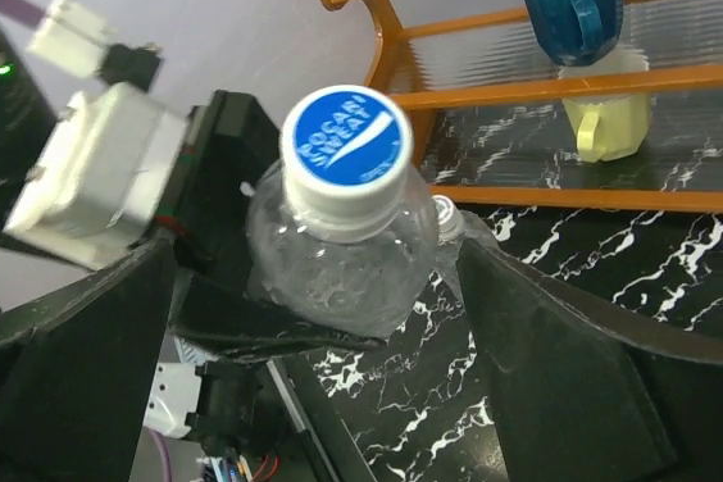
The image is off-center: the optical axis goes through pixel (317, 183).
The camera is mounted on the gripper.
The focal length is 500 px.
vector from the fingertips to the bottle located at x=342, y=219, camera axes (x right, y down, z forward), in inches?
[0.3, -0.4, -1.4]

